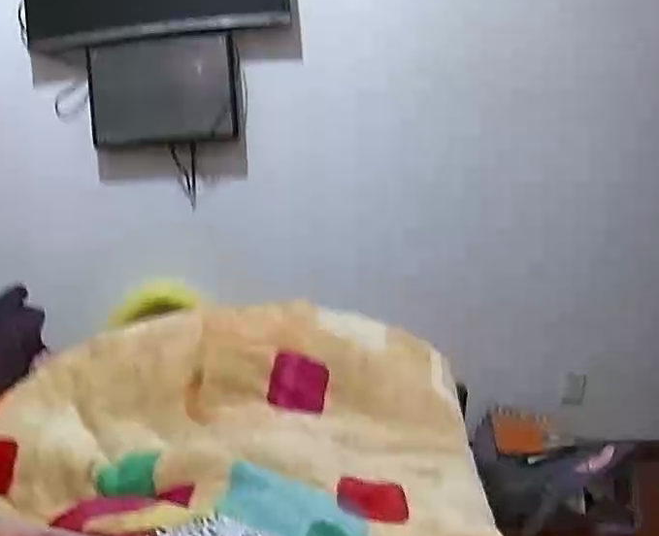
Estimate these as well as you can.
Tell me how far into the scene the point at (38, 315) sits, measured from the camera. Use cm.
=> 107.9 centimetres.
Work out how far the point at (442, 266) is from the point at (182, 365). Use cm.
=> 103.2 centimetres.
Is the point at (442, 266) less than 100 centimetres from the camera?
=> No.
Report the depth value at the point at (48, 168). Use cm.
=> 158.5 centimetres.
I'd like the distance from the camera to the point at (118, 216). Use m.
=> 1.627 metres.
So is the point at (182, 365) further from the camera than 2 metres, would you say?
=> No.
